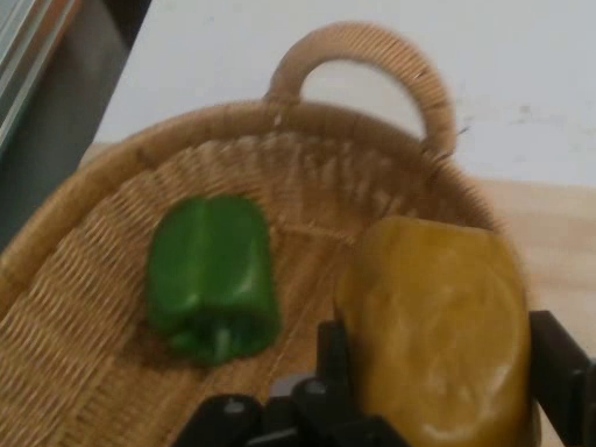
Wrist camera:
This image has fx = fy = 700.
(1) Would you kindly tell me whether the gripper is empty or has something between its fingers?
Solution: The gripper has a yellow-brown object between its fingers.
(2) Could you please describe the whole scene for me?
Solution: A woven wicker basket with an arched handle sits on a surface with pale wood and white areas. A glossy green bell pepper lies inside it, towards the left. On the right, a shiny yellow-brown object is between the black fingers of a gripper.
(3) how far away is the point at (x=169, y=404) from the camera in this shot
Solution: Looks like 37.4 centimetres.
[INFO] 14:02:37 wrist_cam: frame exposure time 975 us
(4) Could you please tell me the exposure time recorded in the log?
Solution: The recorded exposure time is 975 us.
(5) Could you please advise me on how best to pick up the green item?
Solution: Grip its sides gently.
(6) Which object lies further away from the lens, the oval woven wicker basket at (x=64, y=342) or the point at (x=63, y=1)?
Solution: Probably the point at (x=63, y=1).
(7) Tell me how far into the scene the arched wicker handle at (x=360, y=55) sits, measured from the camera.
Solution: 34.9 centimetres, roughly.
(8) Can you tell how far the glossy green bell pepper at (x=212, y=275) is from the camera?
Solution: Looks like 34.6 centimetres.
